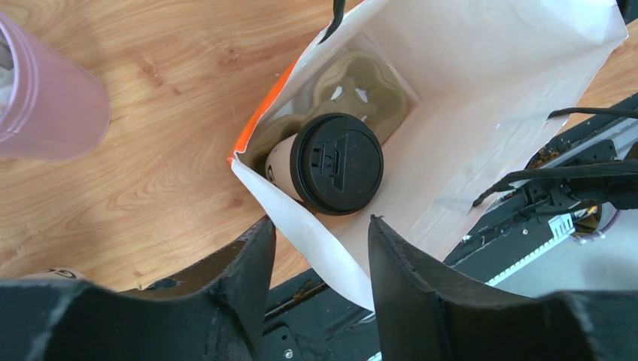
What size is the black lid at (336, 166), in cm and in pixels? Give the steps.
True size ~ 8.9 cm
Endpoints: (336, 113), (336, 214)
Apparent size = 214 - 113 = 101 px
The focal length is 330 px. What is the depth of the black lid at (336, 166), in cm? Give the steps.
Depth = focal length * true size / apparent size = 330 * 8.9 / 101 = 29.1 cm
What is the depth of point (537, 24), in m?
0.213
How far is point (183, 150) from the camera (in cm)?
36.8
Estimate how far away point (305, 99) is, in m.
0.387
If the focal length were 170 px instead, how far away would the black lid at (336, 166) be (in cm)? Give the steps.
Depth = focal length * true size / apparent size = 170 * 8.9 / 101 = 15.0 cm
